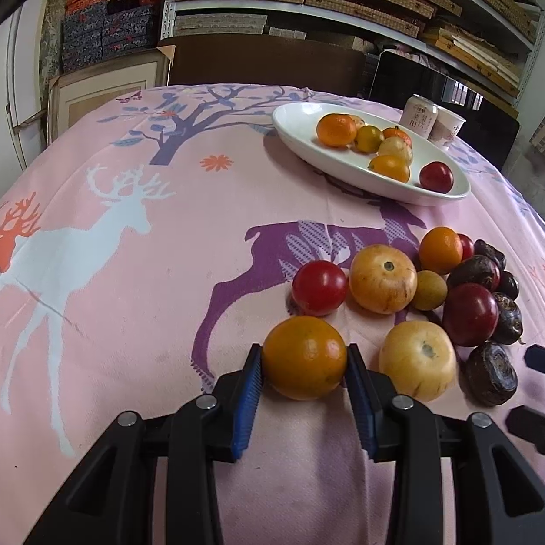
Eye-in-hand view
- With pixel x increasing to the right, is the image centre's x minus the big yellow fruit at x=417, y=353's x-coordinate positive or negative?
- negative
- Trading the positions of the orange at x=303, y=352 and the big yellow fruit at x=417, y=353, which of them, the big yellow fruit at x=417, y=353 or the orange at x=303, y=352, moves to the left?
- the big yellow fruit
